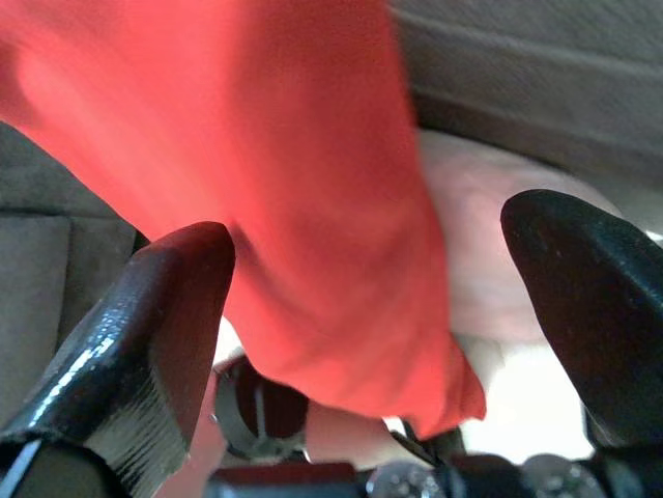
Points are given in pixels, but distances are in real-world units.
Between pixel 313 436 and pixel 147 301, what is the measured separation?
1.078 feet

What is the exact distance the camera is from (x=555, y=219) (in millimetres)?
82

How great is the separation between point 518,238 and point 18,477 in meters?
0.097

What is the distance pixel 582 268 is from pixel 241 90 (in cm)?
6.8

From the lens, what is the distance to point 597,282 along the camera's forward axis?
7.0cm

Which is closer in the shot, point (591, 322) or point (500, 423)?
point (591, 322)

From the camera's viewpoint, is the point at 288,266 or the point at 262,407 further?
the point at 262,407

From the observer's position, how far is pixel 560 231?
0.080 metres

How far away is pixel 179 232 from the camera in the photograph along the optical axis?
83 mm

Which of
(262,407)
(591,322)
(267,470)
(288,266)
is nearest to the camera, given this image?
(267,470)

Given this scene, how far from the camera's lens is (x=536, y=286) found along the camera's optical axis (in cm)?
9.2

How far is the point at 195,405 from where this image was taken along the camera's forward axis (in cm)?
7.6

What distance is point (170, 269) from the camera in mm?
69

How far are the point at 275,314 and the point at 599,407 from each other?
8.0 centimetres

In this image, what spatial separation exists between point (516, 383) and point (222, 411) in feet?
1.160

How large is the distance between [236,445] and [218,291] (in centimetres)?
26.5

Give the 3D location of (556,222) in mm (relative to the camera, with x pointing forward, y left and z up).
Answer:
(81, -44, 4)

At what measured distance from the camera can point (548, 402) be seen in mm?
468

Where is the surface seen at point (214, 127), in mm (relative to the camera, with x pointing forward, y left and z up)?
(80, 22, 22)

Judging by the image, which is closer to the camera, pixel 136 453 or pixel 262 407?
pixel 136 453

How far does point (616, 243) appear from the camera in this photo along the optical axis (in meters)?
0.068

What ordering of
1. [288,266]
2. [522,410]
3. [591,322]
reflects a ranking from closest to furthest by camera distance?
[591,322], [288,266], [522,410]

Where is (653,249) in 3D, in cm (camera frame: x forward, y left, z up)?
(6.6, -5.1, -0.1)
